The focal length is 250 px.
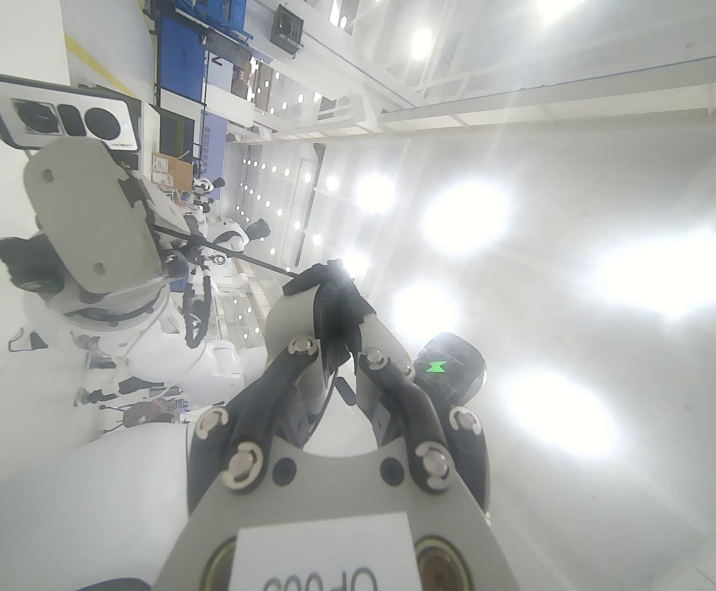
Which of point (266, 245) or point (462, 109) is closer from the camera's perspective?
point (462, 109)

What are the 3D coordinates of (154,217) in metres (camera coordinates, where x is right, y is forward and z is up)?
(-0.077, 0.102, 0.031)

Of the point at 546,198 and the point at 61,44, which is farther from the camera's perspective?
the point at 546,198

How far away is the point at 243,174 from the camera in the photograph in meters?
6.551

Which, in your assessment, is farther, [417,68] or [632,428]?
[417,68]

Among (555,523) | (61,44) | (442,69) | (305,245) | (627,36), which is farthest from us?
(305,245)

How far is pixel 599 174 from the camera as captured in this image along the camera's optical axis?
268.3cm

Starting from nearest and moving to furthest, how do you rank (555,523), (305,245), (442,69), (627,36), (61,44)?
(61,44) → (627,36) → (555,523) → (442,69) → (305,245)

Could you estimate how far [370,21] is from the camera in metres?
4.325

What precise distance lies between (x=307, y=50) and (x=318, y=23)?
0.398 m

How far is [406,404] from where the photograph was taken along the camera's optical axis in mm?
76

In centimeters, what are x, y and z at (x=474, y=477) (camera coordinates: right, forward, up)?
(3.4, 6.5, -4.8)

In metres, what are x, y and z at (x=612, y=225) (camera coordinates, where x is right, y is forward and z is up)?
(2.803, 2.603, 0.712)

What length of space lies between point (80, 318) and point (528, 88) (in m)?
4.586

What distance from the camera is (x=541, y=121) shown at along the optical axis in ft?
10.227

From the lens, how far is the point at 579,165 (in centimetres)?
281.3

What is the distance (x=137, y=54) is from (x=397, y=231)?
456.8 cm

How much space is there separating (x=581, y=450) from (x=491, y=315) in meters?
1.792

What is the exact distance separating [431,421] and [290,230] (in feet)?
23.546

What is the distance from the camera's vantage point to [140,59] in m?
3.538

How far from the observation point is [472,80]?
3651 millimetres

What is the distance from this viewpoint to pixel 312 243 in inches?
252.06

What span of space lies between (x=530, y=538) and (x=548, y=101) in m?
5.509
